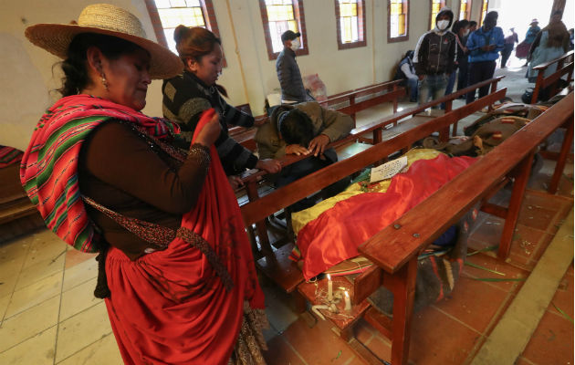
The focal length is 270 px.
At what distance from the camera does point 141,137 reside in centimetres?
76

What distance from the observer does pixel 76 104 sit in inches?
28.2

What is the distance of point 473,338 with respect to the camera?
143 centimetres

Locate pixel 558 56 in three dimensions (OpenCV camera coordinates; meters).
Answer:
(5.50, -2.57, 5.41)

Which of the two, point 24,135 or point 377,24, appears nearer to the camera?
point 24,135

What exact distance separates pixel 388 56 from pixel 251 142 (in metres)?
7.51

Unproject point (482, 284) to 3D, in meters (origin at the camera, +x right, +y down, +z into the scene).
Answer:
(1.25, 0.65, 1.71)

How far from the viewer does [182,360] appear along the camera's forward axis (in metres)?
0.93

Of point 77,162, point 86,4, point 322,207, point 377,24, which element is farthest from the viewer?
point 377,24

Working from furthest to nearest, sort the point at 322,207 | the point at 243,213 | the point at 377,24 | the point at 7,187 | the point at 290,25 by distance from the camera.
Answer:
the point at 377,24 > the point at 290,25 > the point at 7,187 > the point at 322,207 > the point at 243,213

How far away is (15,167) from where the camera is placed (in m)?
3.27

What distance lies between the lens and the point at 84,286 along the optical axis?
2350 mm

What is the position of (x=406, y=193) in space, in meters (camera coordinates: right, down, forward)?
(0.67, 0.06, 1.50)

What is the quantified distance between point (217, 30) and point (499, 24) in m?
16.9

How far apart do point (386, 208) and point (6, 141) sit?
4.92m

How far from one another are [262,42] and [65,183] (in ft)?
18.8

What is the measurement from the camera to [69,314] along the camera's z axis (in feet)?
6.80

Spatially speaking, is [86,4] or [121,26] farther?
[86,4]

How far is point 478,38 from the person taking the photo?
5.21 metres

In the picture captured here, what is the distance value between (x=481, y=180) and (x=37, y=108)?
5189 mm

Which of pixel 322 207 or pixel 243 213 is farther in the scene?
pixel 322 207

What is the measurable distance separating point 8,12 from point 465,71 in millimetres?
8258

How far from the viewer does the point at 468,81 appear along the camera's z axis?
5.84m
